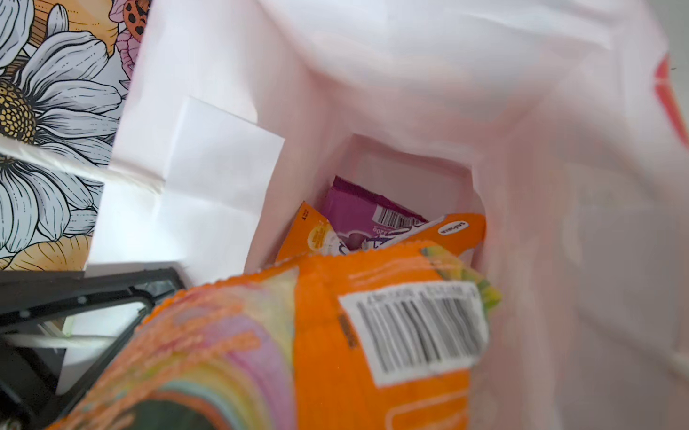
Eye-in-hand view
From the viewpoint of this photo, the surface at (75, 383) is 11.6 centimeters away.
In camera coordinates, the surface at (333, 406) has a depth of 5.9 centimeters.
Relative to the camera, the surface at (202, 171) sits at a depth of 12.5 centimeters.
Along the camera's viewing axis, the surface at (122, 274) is 11.4 centimeters out.
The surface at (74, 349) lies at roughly 11.7 centimeters from the camera.
